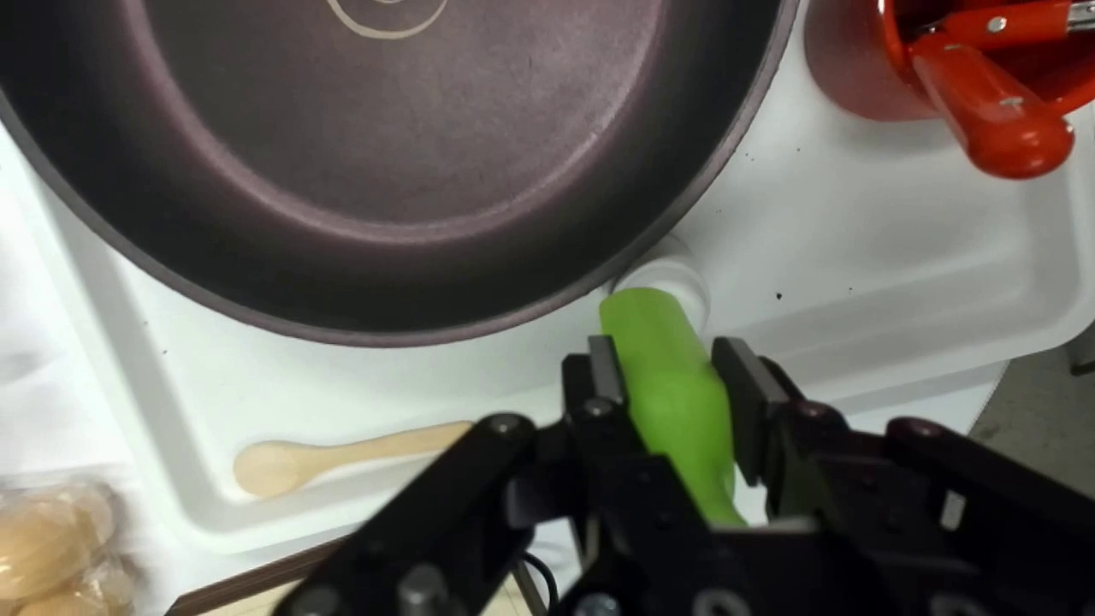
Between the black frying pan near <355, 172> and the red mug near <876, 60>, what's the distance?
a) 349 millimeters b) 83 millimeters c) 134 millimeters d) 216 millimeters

d) 216 millimeters

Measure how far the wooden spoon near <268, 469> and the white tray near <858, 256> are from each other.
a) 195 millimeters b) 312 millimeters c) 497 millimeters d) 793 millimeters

b) 312 millimeters

